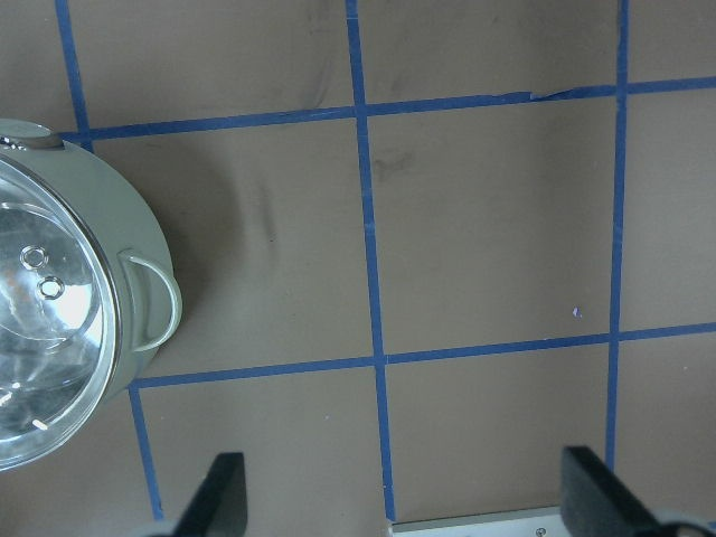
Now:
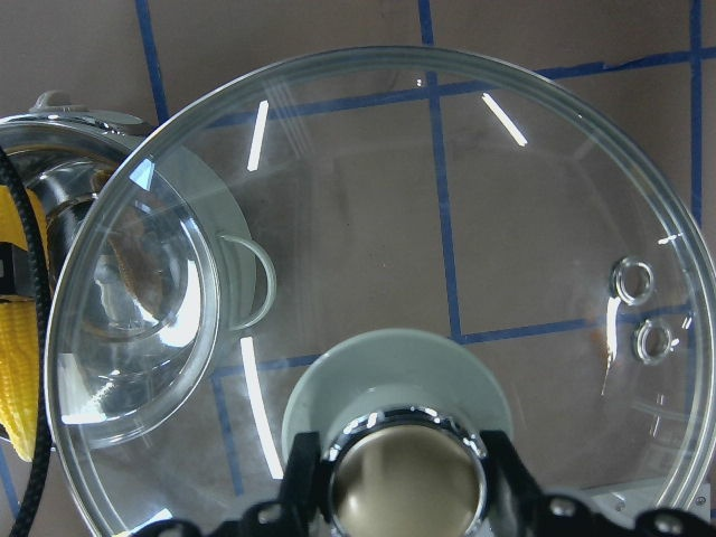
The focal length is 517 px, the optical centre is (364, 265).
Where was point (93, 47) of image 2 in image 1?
[10, 49]
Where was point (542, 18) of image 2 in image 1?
[470, 45]
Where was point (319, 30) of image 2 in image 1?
[245, 44]
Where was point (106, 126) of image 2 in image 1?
[7, 141]
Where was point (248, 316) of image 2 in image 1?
[153, 336]
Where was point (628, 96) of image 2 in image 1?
[553, 127]
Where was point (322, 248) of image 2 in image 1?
[244, 264]
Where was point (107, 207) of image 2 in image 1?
moved
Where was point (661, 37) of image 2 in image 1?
[588, 70]
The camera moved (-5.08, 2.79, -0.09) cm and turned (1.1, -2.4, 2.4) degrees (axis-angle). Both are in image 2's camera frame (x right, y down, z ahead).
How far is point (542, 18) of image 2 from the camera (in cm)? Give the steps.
In image 1: (470, 45)
Lens distortion: small
Without the rotation = (470, 45) rotated by (-1.1, 2.4, -2.4) degrees = (483, 50)
Disparity in x = 483 - 542 = -59 px
Pixels from centre = 483 - 364 = 119 px
Depth = (focal length × move right - pixels from centre × move ahead) / disparity = (517 × (-5.08) - 119 × (-0.09)) / (-59) = (-2626.36 - (-10.71)) / (-59) = -2615.65 / (-59) = 44.3 cm
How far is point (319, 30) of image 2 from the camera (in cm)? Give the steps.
In image 1: (245, 44)
Lens distortion: small
Without the rotation = (245, 44) rotated by (-1.1, 2.4, -2.4) degrees = (260, 62)
Disparity in x = 260 - 319 = -59 px
Pixels from centre = 260 - 364 = -104 px
Depth = (focal length × move right - pixels from centre × move ahead) / disparity = (517 × (-5.08) - (-104) × (-0.09)) / (-59) = (-2626.36 - 9.36) / (-59) = -2635.72 / (-59) = 44.7 cm
